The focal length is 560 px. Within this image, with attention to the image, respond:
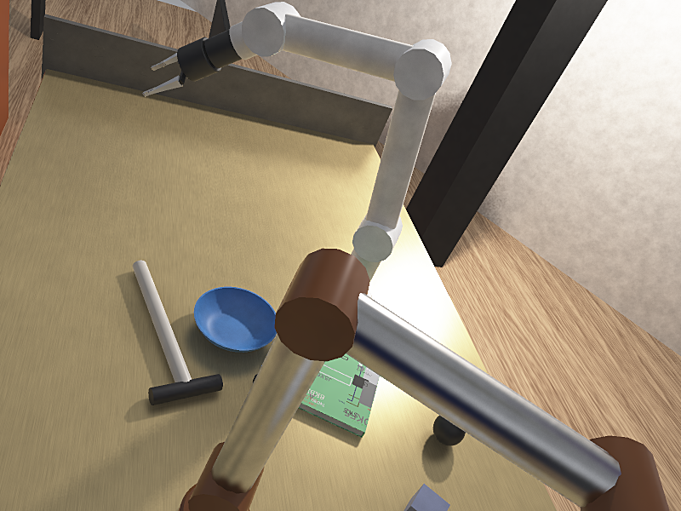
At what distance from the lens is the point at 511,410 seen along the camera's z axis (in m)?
0.470

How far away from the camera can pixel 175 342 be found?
3.013 ft

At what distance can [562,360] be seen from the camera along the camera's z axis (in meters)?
2.697

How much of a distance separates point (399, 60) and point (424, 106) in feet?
0.285

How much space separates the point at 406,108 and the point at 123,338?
0.600 metres

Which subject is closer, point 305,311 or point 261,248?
point 305,311

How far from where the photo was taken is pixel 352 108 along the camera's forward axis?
69.03 inches

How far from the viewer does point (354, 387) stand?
995 millimetres

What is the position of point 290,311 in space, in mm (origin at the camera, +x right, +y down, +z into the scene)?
(-41, 46, 461)

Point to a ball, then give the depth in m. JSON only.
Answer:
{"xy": [447, 432], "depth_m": 0.956}

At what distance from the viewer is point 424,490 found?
84.4 centimetres

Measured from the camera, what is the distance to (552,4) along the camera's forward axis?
6.933ft

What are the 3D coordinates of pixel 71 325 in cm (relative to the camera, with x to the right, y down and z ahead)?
(-43.4, 11.3, 90.0)

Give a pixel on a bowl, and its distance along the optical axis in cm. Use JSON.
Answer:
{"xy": [235, 318], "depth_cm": 103.3}

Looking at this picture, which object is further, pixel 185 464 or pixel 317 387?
pixel 317 387

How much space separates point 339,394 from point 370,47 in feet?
1.918

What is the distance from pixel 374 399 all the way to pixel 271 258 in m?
0.387

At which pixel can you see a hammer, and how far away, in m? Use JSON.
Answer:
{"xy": [170, 349], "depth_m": 0.904}

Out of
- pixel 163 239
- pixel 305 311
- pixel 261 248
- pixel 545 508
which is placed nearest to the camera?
pixel 305 311

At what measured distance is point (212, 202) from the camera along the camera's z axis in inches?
50.81
